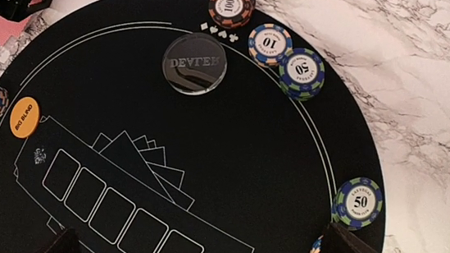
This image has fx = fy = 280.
The side of the image the orange button must move toward to reach the dealer puck is the right.
the on-screen vertical direction for getting the orange button to the dealer puck is up
